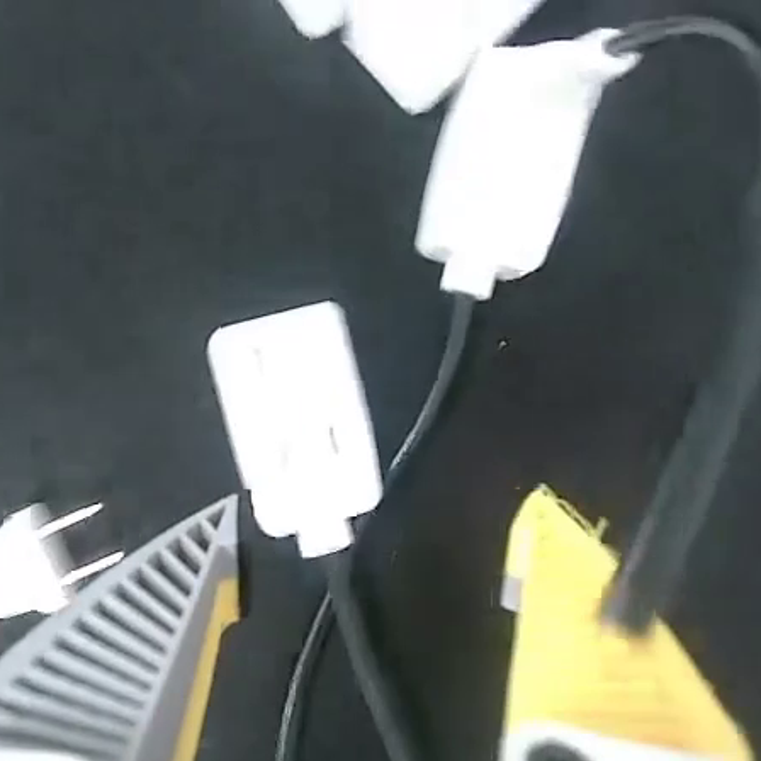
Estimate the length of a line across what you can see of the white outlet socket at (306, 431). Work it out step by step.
Real size ≈ 3.6 cm
Endpoints: (232, 451), (368, 416)
Apparent size = sqrt((368 - 232)^2 + (451 - 416)^2) = 140 px
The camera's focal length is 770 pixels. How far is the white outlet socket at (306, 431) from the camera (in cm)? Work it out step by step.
Depth = focal length * real size / apparent size = 770 * 3.6 / 140 = 19.8 cm
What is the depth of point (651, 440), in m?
0.209
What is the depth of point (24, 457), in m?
0.193
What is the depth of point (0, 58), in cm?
19.7
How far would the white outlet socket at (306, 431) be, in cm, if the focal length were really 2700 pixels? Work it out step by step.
Depth = focal length * real size / apparent size = 2700 * 3.6 / 140 = 69.4 cm
